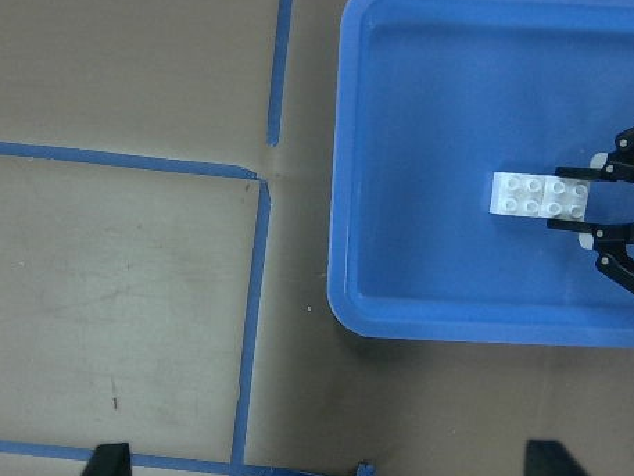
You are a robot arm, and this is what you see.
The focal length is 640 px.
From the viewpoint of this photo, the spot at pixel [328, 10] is 494mm away.
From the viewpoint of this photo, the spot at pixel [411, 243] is 513mm away.
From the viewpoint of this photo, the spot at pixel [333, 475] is 529mm away.
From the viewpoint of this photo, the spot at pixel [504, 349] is 525mm away.
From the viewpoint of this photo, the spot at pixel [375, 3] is 468mm away.
